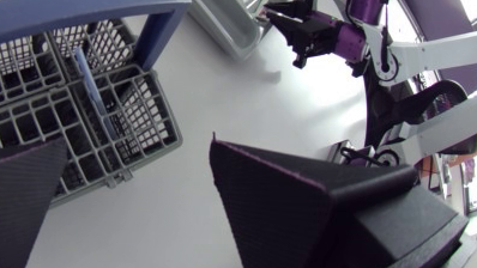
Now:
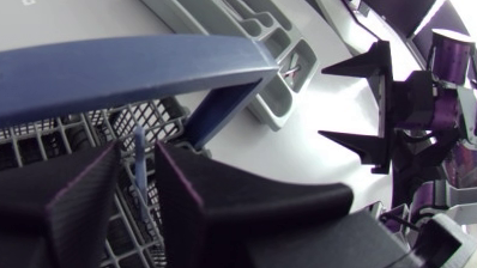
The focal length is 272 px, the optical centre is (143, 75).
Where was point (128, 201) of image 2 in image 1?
[85, 112]
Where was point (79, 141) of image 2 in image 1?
[50, 68]
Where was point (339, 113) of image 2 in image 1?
hidden
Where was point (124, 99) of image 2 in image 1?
[53, 23]
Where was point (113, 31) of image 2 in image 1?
out of view
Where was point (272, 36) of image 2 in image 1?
out of view
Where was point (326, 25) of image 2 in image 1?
out of view
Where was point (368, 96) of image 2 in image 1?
hidden
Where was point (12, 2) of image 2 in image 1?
out of view
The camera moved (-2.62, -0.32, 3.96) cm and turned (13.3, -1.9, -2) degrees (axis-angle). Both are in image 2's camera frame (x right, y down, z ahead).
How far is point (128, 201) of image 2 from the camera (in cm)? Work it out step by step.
In image 1: (85, 112)
Lens distortion: too large to triangulate
Estimated depth ≈ 13.6 cm
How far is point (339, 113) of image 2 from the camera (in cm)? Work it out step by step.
In image 1: hidden, so can't triangulate
Estimated depth ≈ 46.6 cm
